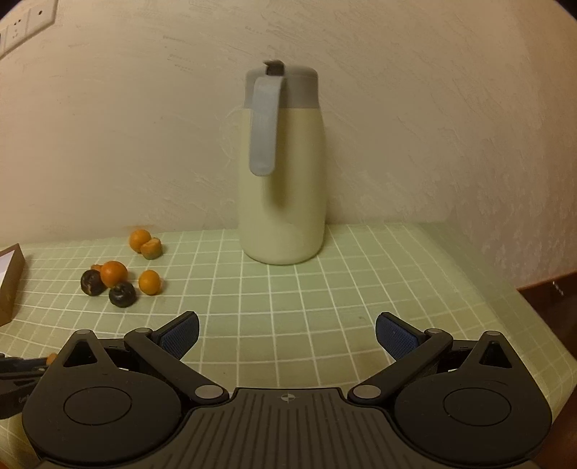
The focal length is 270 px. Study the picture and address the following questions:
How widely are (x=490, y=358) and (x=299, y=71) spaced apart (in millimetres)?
319

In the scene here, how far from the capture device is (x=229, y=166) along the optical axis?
442mm

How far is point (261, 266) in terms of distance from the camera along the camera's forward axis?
1.253 feet

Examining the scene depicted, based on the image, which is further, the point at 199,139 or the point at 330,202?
the point at 330,202

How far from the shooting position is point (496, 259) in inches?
24.66

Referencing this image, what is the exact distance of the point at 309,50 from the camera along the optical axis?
35.0 centimetres

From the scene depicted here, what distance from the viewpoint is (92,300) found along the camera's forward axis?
304 millimetres

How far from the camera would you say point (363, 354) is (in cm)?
25.4

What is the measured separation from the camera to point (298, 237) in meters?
0.360

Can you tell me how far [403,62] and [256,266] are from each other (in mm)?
436

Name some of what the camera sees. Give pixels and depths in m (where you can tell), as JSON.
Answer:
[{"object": "cream thermos jug", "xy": [283, 188], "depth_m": 0.317}, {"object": "wall socket", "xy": [21, 21]}]

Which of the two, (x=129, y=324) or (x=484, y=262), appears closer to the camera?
(x=129, y=324)

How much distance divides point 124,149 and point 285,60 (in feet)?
1.036

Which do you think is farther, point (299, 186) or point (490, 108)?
point (490, 108)

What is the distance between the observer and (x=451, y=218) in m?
0.536

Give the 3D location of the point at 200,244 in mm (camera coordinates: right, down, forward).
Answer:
(-141, -7, 431)

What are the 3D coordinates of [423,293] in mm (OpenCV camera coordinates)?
(185, 60, 328)

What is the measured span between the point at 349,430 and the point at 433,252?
17.19 inches
